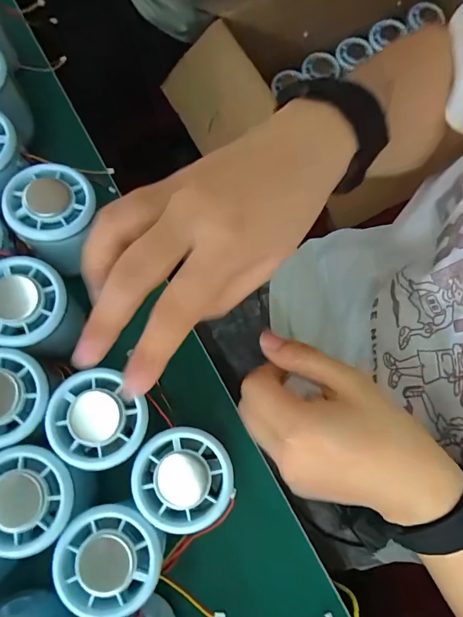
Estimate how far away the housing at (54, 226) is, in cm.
28.0
